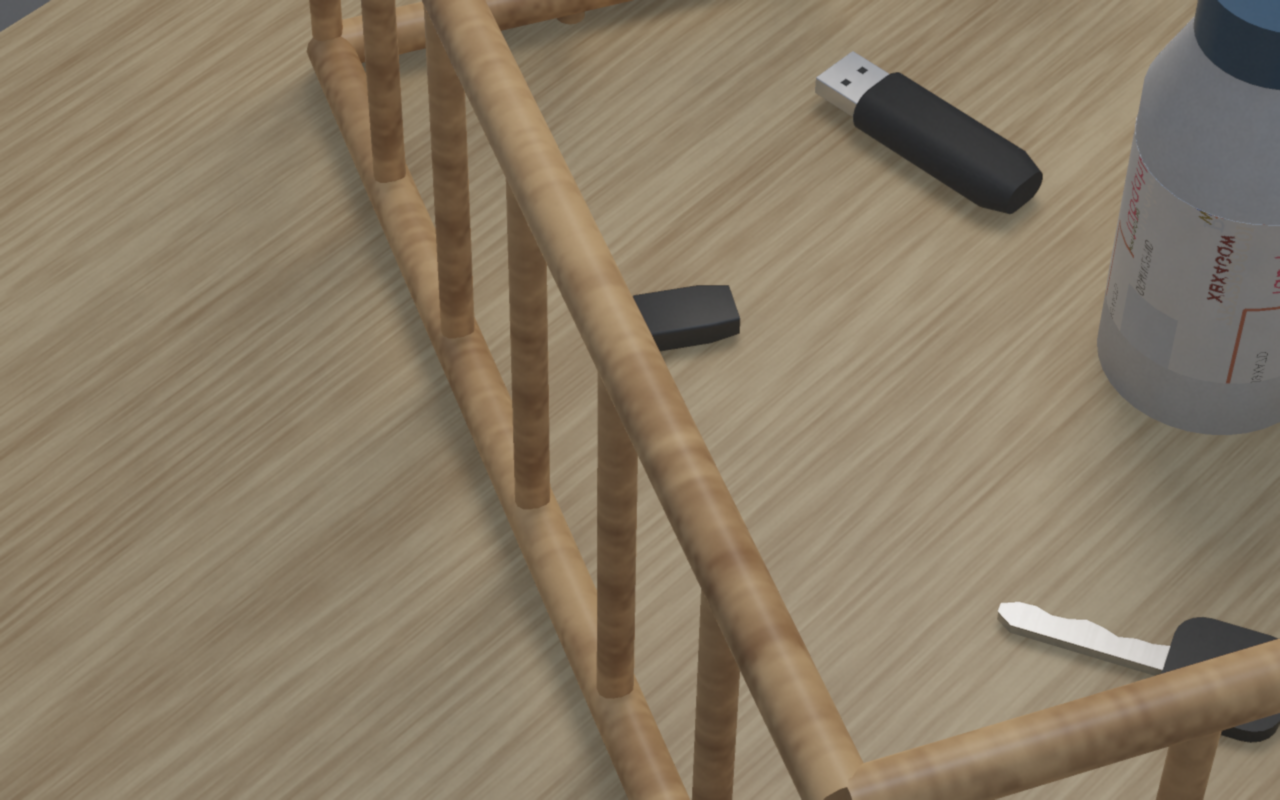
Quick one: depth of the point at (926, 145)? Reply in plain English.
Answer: Estimated at 63.1 cm.
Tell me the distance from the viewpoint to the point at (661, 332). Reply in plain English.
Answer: Close to 60.0 cm.
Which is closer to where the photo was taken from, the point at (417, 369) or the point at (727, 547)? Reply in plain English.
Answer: Going with the point at (727, 547).
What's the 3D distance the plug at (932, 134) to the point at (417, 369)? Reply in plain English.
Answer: Estimated: 11.9 cm.
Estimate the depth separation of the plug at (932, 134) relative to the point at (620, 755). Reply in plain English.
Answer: The gap is 10.3 cm.
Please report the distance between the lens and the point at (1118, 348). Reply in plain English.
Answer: 59.2 cm from the camera.
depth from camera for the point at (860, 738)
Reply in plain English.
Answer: It's 54.3 cm away.
